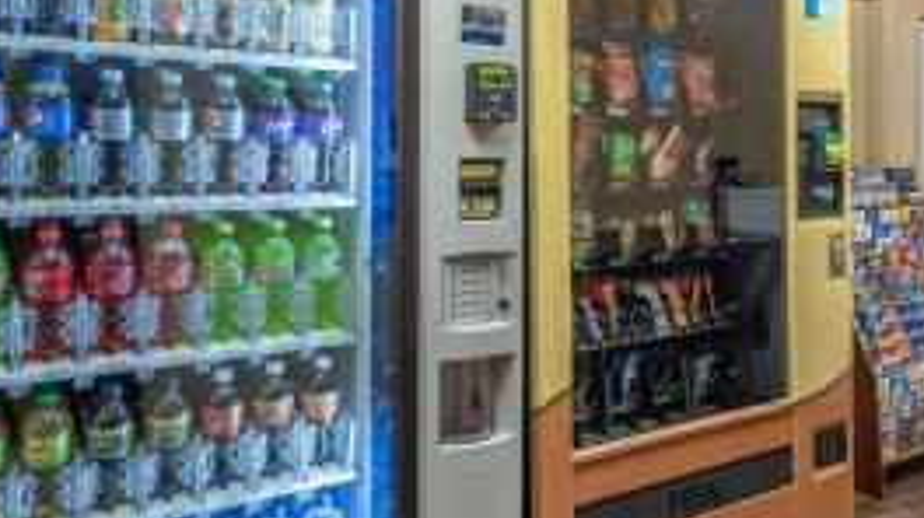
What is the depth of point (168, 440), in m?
1.763
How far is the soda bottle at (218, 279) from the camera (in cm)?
181.2
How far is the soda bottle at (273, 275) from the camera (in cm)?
186.5
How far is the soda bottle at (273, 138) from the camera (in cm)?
184.9
